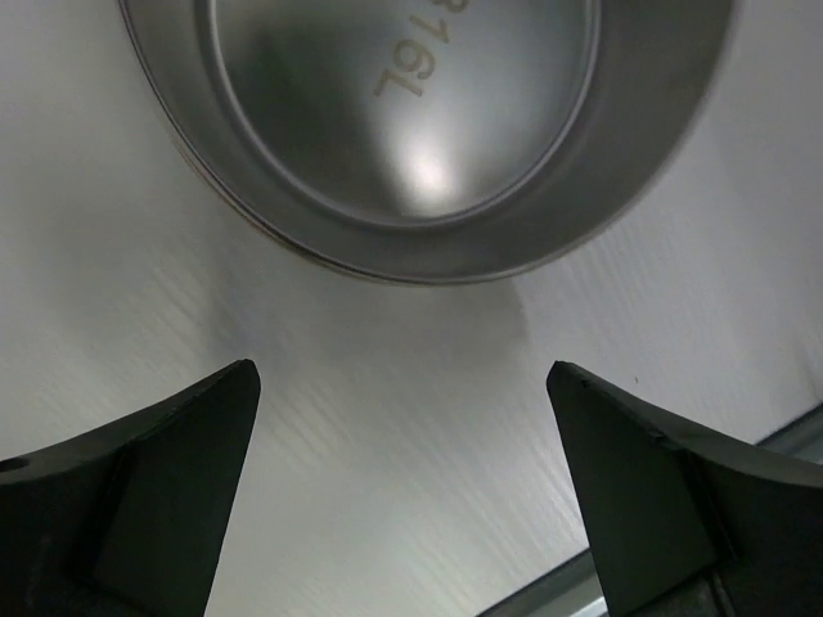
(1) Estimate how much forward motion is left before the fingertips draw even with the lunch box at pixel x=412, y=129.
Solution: roughly 4.7 cm
